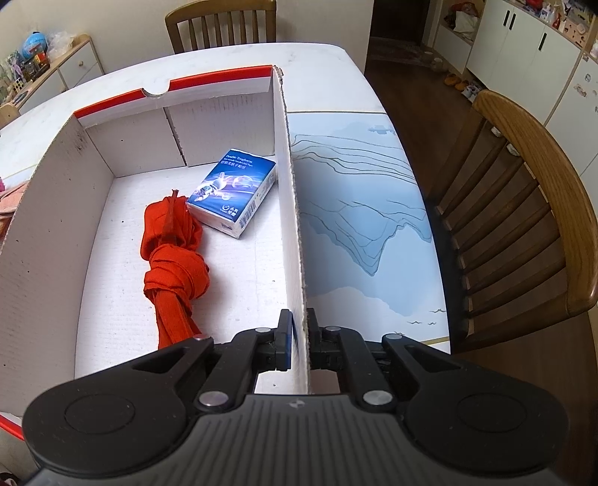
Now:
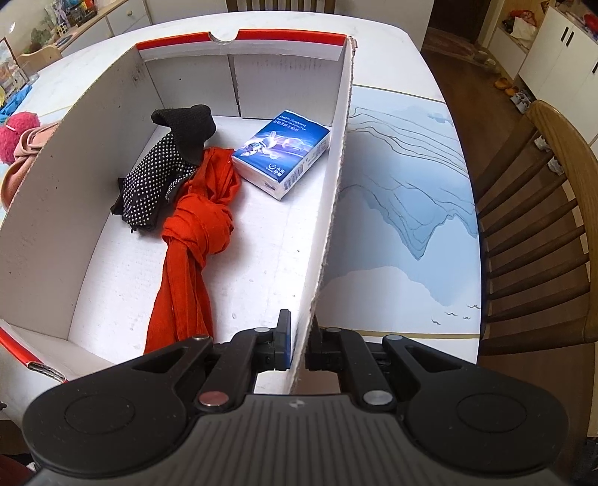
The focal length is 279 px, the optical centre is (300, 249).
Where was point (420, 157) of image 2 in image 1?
[364, 173]
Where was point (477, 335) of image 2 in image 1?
[446, 338]
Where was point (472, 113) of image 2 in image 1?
[426, 114]
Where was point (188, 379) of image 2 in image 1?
on the gripper
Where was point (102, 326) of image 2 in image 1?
hidden
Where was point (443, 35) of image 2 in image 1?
[387, 42]
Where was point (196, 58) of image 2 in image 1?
[135, 113]
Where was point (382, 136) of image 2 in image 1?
[323, 159]
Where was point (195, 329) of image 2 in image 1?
hidden
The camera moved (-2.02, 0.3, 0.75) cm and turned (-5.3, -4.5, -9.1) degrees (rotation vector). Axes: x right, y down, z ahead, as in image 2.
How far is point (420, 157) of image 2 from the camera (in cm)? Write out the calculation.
Match in image 1: (364, 173)
Lens distortion: too large to triangulate
Estimated depth ≈ 23.9 cm
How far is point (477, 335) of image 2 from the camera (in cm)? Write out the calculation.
Match in image 1: (446, 338)
Lens distortion: too large to triangulate
Estimated depth ≈ 17.7 cm
